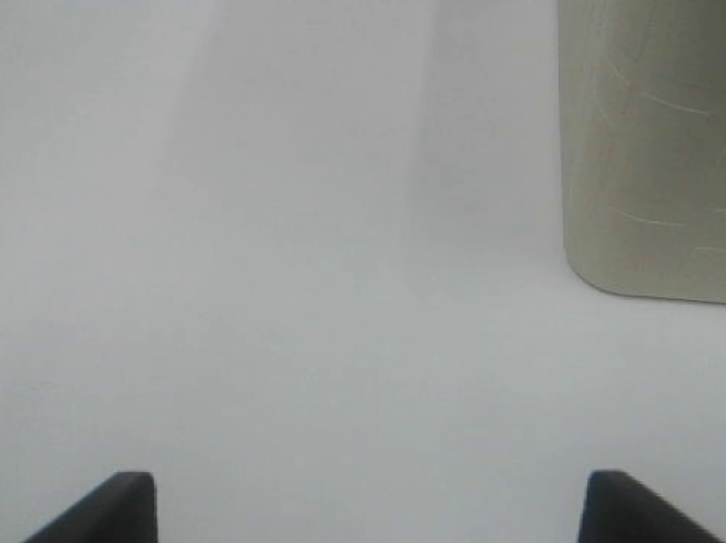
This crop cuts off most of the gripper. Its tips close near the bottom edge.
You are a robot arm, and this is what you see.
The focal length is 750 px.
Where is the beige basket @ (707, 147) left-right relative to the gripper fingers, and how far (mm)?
right by 139 mm
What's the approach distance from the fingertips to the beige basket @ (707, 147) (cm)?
20.3 cm
